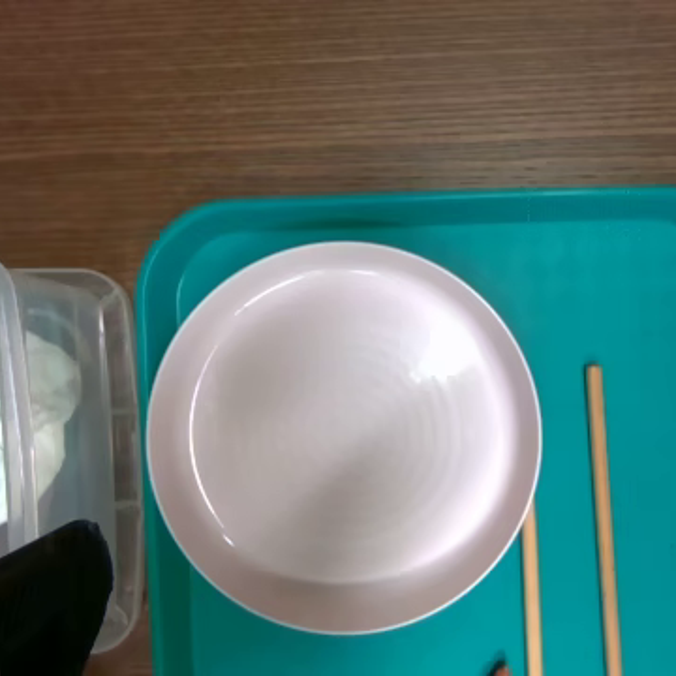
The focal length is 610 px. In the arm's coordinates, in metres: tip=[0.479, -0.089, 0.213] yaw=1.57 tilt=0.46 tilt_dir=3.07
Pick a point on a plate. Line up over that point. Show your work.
Plate: pixel (344, 434)
Going straight down, the gripper lands at: (383, 406)
Gap right in the picture ≈ -0.019 m
Gap up in the picture ≈ -0.015 m
Picture right, in the arm's axes = (cos(yaw), sin(yaw)) = (cos(1.57), sin(1.57)) = (0.001, 1.000)
Picture up, in the arm's axes = (-sin(yaw), cos(yaw)) = (-1.000, 0.001)
Move = gap right × picture right + gap up × picture up = -0.019 × (0.001, 1.000) + (-0.015) × (-1.000, 0.001) = (0.015, -0.019) m
Target = tip + move = (0.479, -0.089) + (0.015, -0.019) = (0.494, -0.108) m
Length of the move = √(0.015² + (-0.019)²) = 0.024 m
Already lined up (within 0.02 m)? 0.024 ≥ 0.02, so no
